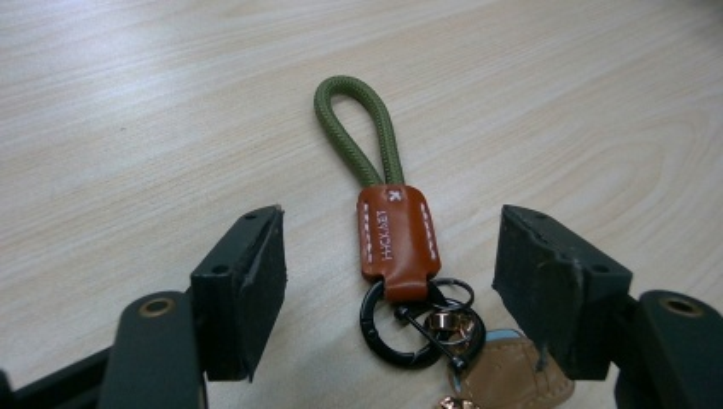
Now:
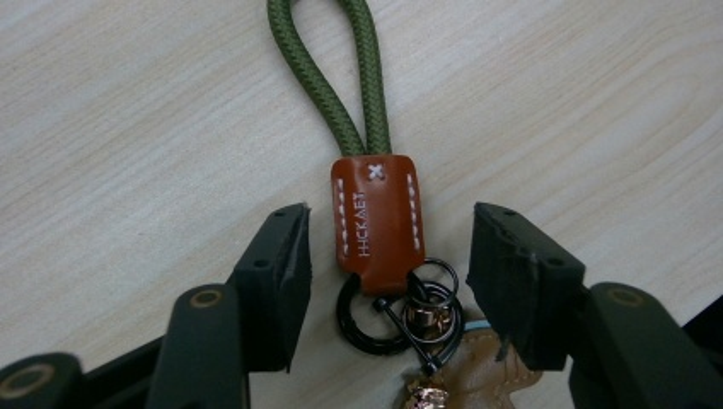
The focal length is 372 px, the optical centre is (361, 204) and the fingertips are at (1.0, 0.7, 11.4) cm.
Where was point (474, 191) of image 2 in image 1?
[477, 229]
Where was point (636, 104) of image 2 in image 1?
[594, 176]
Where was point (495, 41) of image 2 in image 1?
[477, 133]
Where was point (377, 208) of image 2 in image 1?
[397, 222]
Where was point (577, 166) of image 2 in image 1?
[559, 215]
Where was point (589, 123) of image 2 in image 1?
[560, 186]
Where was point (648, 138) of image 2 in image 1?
[611, 199]
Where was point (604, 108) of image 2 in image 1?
[569, 177]
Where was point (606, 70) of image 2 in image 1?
[563, 154]
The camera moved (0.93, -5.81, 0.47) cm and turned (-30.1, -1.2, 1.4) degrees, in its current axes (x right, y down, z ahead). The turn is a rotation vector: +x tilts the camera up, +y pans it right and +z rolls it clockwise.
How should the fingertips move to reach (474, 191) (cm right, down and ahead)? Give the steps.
Match in image 1: (477, 229)
Lens distortion: small
Without the rotation = (477, 229) rotated by (30.1, 1.2, -1.4) degrees = (498, 16)
Parallax in y = 16 − 191 = -175 px
Pixels from centre = 16 − 204 = -188 px
Depth = (focal length × move down − pixels from centre × move ahead) ÷ parallax = (372 × (-5.81) − (-188) × 0.47) ÷ (-175) = (-2161.32 − (-88.36)) ÷ (-175) = -2072.96 ÷ (-175) = 11.8 cm
Right of the camera = (x − centre x) × depth ÷ focal length = (474 − 361) × 11.8 ÷ 372 = 3.6 cm
Down from the camera = (y − centre y) × depth ÷ focal length = (191 − 204) × 11.8 ÷ 372 = -0.4 cm
Offset = (right, down, depth) − fingertips = (3.6, -0.4, 11.8) − (1.0, 0.7, 11.4) = (2.6, -1.1, 0.4) cm
Between the fingers? maybe
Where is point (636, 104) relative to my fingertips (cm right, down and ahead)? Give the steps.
Match in image 1: (594, 176)
Lens distortion: small
Without the rotation = (594, 176) rotated by (30.1, 1.2, -1.4) degrees = (654, -61)
Parallax in y = -61 − 104 = -165 px
Pixels from centre = -61 − 204 = -265 px
Depth = (focal length × move down − pixels from centre × move ahead) ÷ parallax = (372 × (-5.81) − (-265) × 0.47) ÷ (-165) = (-2161.32 − (-124.55)) ÷ (-165) = -2036.77 ÷ (-165) = 12.3 cm
Right of the camera = (x − centre x) × depth ÷ focal length = (636 − 361) × 12.3 ÷ 372 = 9.1 cm
Down from the camera = (y − centre y) × depth ÷ focal length = (104 − 204) × 12.3 ÷ 372 = -3.3 cm
Offset = (right, down, depth) − fingertips = (9.1, -3.3, 12.3) − (1.0, 0.7, 11.4) = (8.1, -4.0, 0.9) cm
Between the fingers? no
